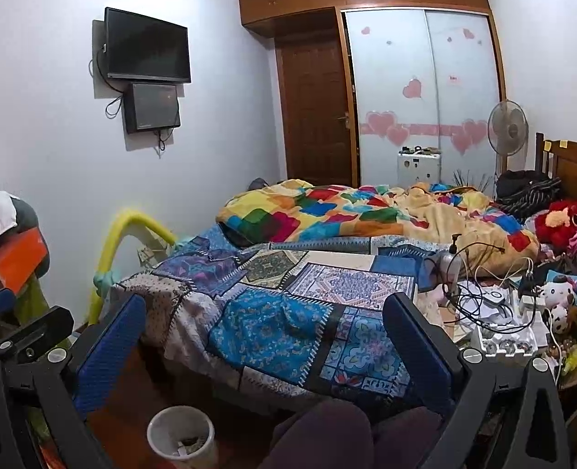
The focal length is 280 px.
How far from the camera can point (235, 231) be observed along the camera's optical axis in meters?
1.16

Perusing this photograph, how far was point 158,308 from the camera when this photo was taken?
2.135 feet

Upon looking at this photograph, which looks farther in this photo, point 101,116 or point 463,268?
point 101,116

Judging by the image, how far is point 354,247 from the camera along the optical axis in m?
0.92

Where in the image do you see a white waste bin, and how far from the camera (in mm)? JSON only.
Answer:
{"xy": [183, 438], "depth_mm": 644}

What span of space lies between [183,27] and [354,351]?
1950mm

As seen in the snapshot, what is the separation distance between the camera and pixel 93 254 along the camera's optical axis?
112.5 cm

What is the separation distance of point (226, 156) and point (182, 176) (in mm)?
579

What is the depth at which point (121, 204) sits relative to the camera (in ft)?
4.18

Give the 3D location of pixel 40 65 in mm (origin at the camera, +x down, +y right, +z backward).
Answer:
(-706, -1037, -682)

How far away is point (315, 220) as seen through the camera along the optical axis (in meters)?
1.12

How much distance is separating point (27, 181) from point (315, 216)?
1224 mm

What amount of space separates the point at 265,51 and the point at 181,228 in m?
2.32

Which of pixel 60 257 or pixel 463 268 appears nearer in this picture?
pixel 463 268

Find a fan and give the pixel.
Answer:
(508, 128)

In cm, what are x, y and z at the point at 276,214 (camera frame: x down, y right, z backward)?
(-8.3, -4.8, -115.9)

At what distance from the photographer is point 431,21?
168.9cm

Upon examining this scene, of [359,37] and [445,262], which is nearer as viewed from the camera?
[445,262]

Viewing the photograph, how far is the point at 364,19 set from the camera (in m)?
1.87
